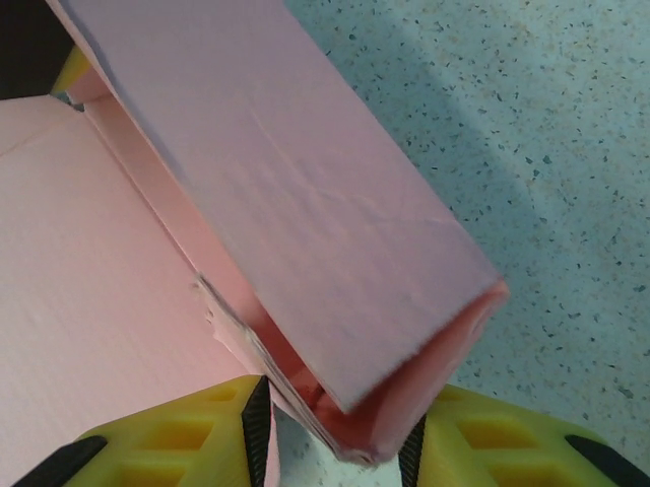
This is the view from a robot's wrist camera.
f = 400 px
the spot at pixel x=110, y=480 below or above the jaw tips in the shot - below
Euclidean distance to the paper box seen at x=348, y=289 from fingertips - 3.8 centimetres
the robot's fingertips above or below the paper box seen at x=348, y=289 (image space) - below
